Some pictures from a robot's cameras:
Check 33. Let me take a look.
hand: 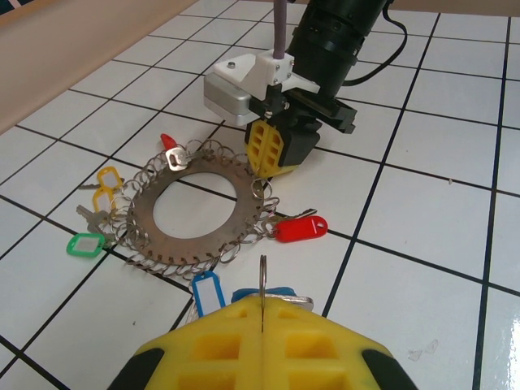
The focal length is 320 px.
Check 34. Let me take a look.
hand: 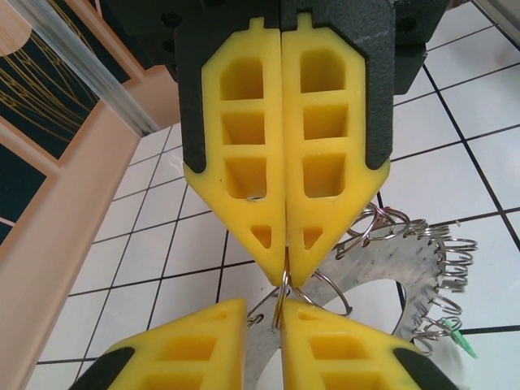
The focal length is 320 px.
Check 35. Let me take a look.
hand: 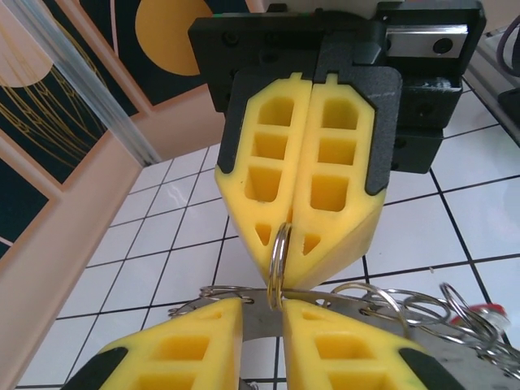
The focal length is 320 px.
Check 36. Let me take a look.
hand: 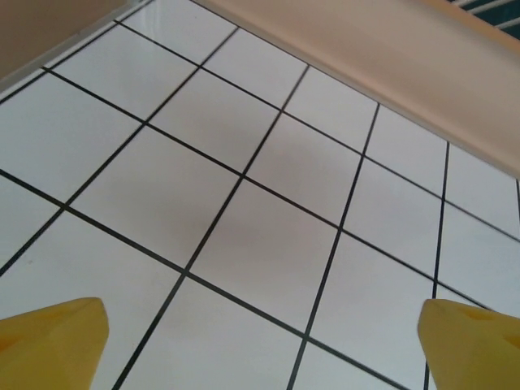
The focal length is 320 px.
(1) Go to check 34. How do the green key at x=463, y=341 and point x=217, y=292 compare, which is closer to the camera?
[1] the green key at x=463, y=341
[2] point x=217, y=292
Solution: [1] the green key at x=463, y=341
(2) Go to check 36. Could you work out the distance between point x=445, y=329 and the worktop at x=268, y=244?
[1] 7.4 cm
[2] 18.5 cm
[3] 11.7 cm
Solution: [2] 18.5 cm
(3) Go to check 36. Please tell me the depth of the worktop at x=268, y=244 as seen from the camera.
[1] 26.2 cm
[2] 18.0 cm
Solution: [1] 26.2 cm
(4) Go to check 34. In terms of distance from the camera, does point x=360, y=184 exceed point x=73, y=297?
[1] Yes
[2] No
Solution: [2] No
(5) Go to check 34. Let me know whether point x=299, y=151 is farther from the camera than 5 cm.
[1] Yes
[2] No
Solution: [1] Yes
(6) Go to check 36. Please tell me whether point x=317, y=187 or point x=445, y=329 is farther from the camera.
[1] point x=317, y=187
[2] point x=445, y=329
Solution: [1] point x=317, y=187
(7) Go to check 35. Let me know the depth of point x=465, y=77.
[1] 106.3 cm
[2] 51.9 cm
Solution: [2] 51.9 cm
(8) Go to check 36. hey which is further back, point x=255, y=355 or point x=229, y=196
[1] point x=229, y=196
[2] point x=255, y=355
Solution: [1] point x=229, y=196
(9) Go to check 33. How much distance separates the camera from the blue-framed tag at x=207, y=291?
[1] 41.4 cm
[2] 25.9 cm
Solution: [2] 25.9 cm
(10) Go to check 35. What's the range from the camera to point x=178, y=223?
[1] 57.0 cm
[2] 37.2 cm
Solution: [1] 57.0 cm
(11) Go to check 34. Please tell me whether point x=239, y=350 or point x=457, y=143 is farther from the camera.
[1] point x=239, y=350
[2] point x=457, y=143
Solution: [2] point x=457, y=143
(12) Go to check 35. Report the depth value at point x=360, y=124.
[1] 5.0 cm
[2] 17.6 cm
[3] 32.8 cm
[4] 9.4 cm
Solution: [4] 9.4 cm
